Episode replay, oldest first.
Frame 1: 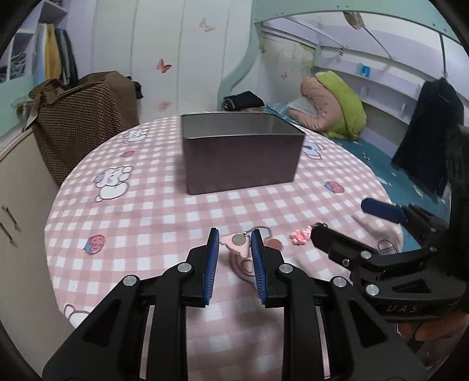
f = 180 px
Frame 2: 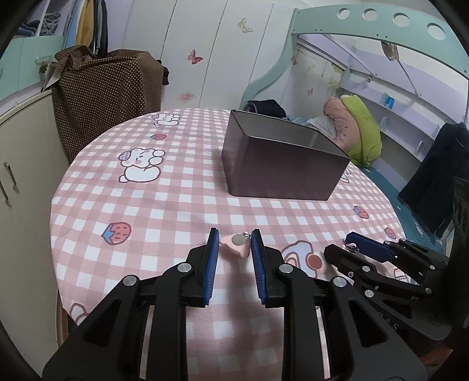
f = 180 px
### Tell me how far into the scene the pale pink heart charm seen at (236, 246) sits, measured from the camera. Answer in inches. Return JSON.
{"result_in": 4.9}

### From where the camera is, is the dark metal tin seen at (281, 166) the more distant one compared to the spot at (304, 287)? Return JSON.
{"result": true}

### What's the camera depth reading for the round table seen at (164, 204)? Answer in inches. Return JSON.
{"result_in": 6.3}

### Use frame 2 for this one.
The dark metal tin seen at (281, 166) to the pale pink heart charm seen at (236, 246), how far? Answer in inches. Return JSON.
{"result_in": 3.7}

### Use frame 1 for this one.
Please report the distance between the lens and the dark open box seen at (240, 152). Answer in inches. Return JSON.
{"result_in": 7.3}

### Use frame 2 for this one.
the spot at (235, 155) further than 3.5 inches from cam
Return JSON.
{"result": true}

